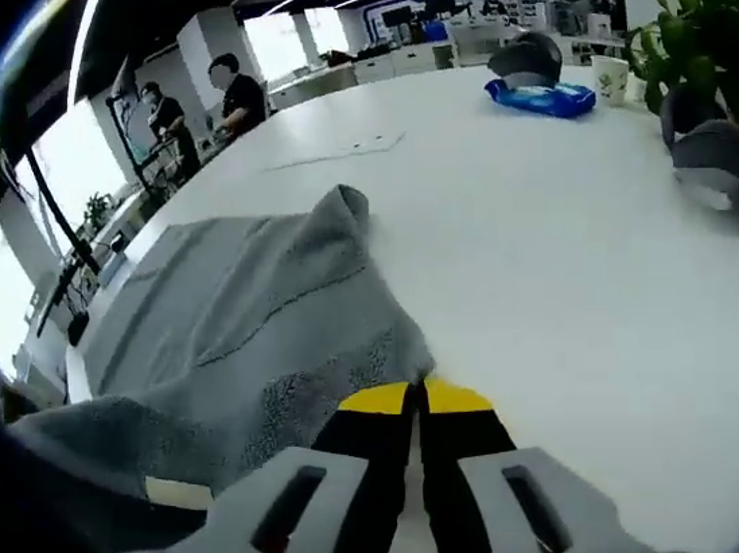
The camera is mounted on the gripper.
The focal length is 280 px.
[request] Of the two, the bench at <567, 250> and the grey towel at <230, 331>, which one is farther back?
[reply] The grey towel
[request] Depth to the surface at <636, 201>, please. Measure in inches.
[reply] ~5.8 inches
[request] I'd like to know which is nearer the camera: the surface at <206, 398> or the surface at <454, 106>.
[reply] The surface at <206, 398>
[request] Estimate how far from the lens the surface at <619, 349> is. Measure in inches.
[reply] ~3.9 inches
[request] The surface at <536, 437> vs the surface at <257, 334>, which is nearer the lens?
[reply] The surface at <536, 437>
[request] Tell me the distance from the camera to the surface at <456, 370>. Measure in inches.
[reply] ~5.2 inches
